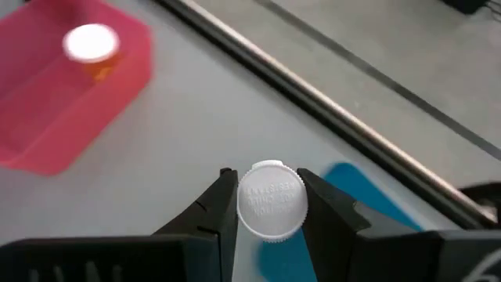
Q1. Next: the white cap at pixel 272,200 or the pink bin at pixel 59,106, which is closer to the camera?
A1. the white cap

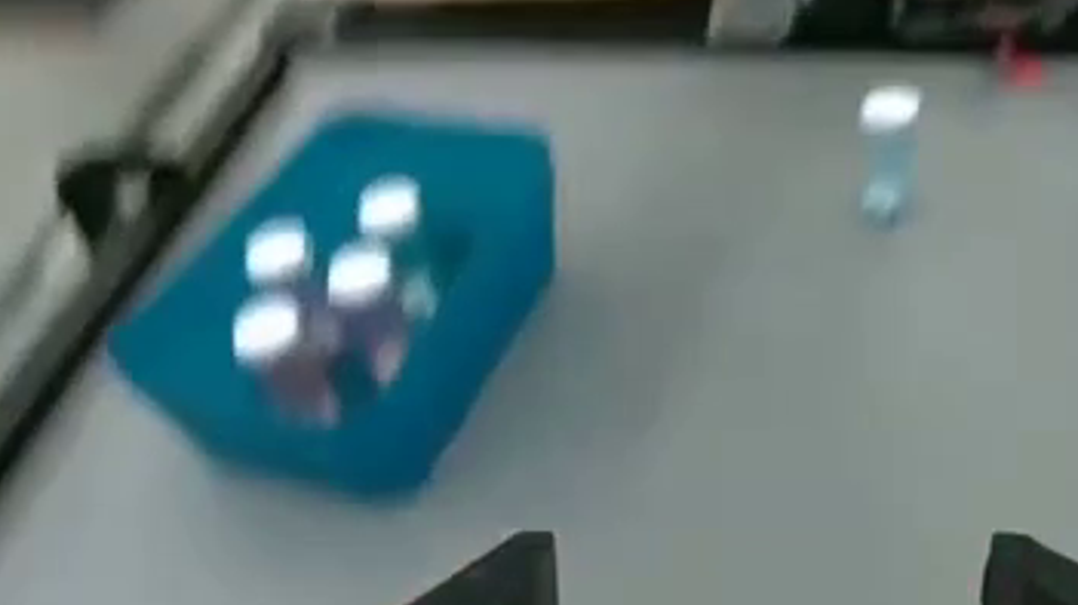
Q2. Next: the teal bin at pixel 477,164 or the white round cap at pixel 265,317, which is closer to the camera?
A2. the white round cap

